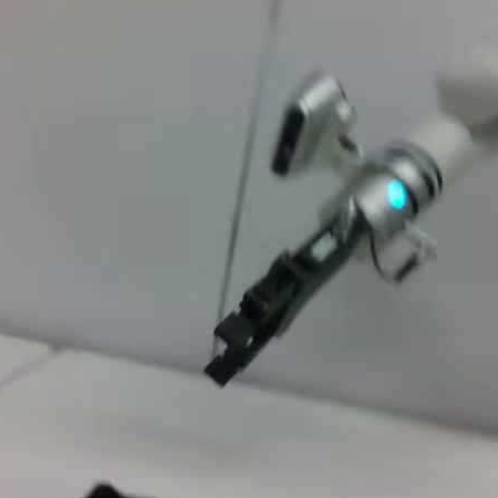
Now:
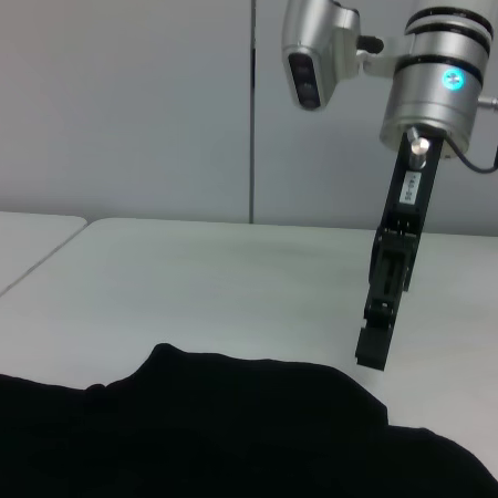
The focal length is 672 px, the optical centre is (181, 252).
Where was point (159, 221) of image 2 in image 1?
[123, 364]
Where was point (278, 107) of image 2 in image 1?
[251, 276]
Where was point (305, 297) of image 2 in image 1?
[251, 463]
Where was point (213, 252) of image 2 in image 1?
[169, 403]
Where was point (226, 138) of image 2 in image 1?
[199, 296]
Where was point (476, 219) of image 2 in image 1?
[422, 413]
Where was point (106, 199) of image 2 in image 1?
[76, 334]
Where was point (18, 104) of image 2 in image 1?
[11, 232]
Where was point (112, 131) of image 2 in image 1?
[94, 271]
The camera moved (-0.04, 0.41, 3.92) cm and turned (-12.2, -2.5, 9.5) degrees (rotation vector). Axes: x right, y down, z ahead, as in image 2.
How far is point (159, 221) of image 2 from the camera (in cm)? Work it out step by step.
Match in image 1: (123, 364)
Lens distortion: small
Corrected for the turn = (123, 364) rotated by (12.2, 2.5, -9.5) degrees = (160, 226)
Disparity in y = 226 − 221 = 5 px, too small to triangulate
Depth ≈ 83.7 cm
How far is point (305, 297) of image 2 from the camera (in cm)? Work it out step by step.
Match in image 1: (251, 463)
Lens distortion: small
Corrected for the turn = (251, 463) rotated by (12.2, 2.5, -9.5) degrees = (299, 299)
Disparity in x = 299 − 305 = -6 px, too small to triangulate
Depth ≈ 61.4 cm
